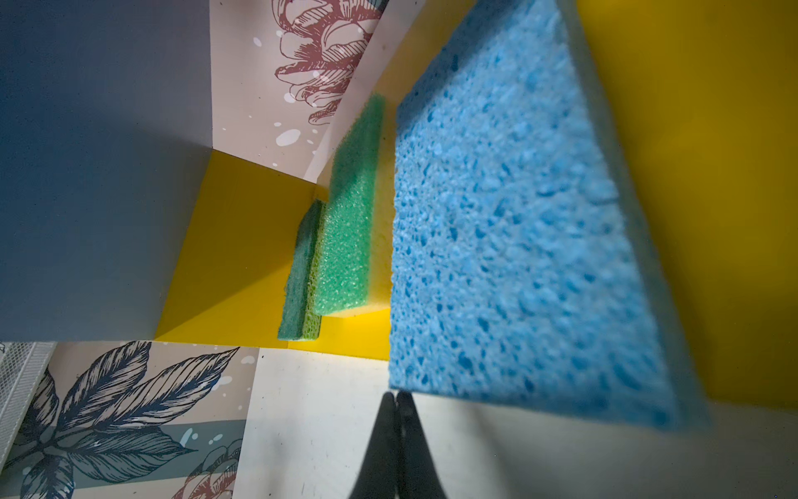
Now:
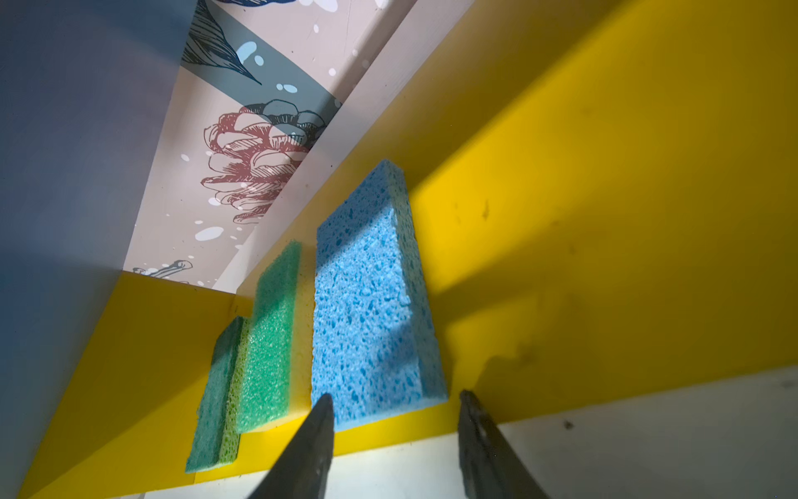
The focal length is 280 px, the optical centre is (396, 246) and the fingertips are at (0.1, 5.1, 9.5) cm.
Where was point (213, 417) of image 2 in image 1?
[296, 296]
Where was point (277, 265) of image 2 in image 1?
[355, 131]
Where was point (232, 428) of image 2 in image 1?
[312, 309]
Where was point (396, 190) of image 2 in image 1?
out of view
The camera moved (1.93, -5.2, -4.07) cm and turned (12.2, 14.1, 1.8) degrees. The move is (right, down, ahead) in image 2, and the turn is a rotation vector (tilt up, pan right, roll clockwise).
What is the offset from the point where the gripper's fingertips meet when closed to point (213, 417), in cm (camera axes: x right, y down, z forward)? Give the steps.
Match in image 1: (296, 296)
Lens distortion: small, but non-square pixels can throw off triangulation
Depth ≈ 24.3 cm
Right of the camera ≈ -15.9 cm
Down from the camera ≈ 13.9 cm
From the fingertips = (right, down, depth) - fingertips = (-15.9, 13.9, 24.3) - (0.1, 5.1, 9.5) = (-16.0, 8.8, 14.8) cm
Between the fingers? no
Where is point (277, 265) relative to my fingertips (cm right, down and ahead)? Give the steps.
Match in image 1: (355, 131)
Lens distortion: small, but non-square pixels can throw off triangulation
Depth ≈ 22.6 cm
Right of the camera = (x - centre x) × depth / focal length = (277 - 396) × 22.6 / 280 = -9.6 cm
Down from the camera = (y - centre y) × depth / focal length = (265 - 246) × 22.6 / 280 = 1.5 cm
From the fingertips = (right, down, depth) - fingertips = (-9.6, 1.5, 22.6) - (0.1, 5.1, 9.5) = (-9.7, -3.6, 13.1) cm
Between the fingers? no
